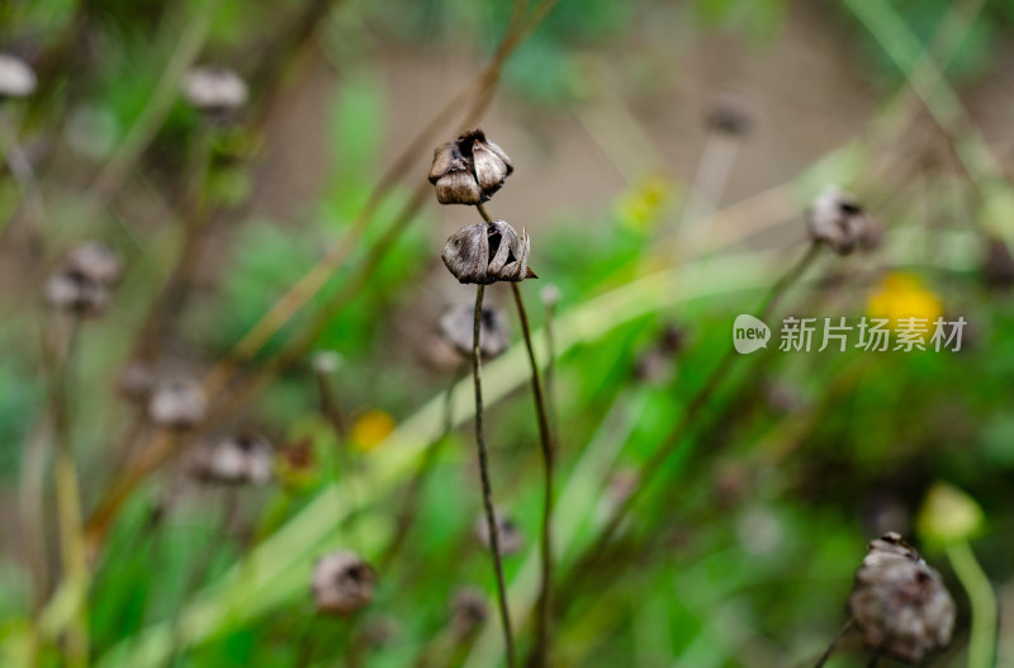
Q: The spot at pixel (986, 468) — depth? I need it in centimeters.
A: 47.4
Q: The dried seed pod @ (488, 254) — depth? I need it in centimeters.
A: 20.7
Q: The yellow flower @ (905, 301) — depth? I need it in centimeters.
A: 44.2
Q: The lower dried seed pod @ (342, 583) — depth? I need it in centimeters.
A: 27.0
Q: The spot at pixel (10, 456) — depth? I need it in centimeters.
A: 43.6
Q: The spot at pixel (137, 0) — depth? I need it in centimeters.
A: 51.6
